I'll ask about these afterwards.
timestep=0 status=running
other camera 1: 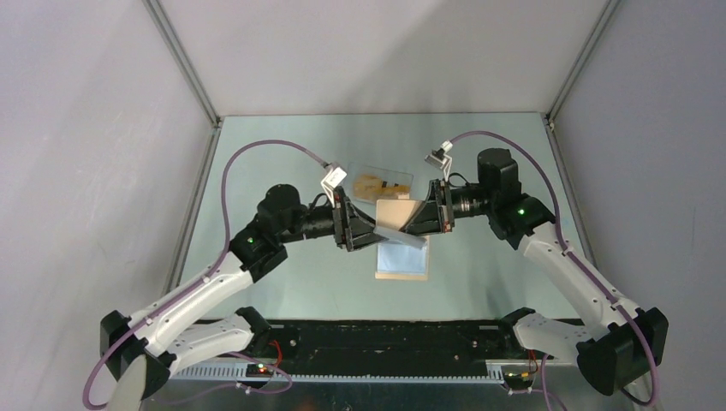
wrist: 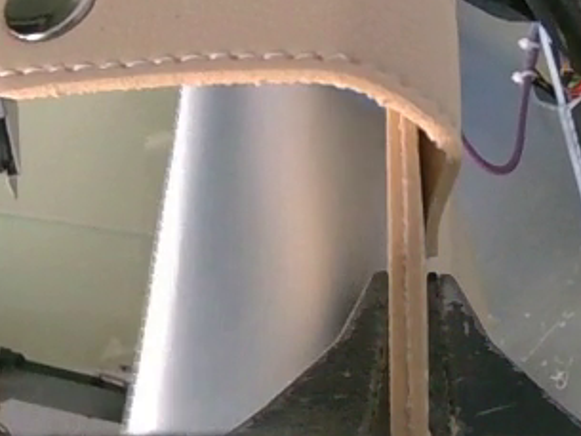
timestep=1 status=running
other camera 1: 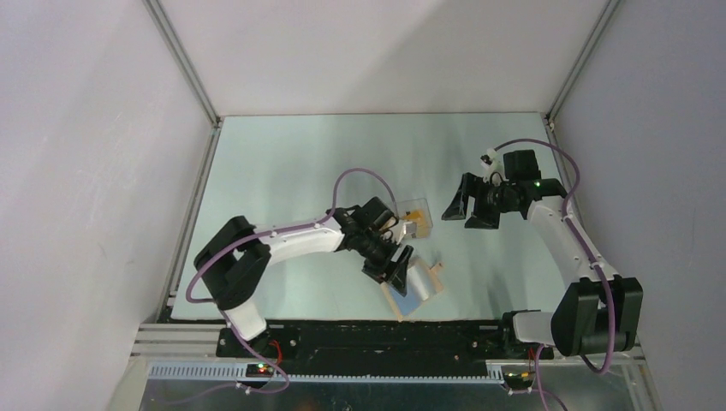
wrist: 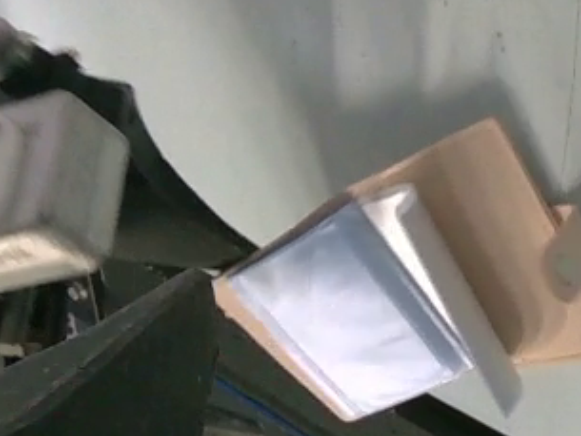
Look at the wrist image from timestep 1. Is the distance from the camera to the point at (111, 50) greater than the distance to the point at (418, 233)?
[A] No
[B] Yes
[B] Yes
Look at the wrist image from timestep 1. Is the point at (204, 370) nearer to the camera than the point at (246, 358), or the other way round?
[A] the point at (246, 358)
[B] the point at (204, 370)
[B] the point at (204, 370)
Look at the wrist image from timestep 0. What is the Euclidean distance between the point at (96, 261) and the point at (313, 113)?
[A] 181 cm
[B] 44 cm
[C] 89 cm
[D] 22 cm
[A] 181 cm
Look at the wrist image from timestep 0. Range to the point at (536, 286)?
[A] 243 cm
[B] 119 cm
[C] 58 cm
[C] 58 cm
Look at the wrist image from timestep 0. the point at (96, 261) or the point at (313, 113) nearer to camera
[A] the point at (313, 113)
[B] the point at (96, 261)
[A] the point at (313, 113)
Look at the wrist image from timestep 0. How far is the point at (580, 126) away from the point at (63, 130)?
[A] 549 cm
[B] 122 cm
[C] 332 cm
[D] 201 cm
[B] 122 cm
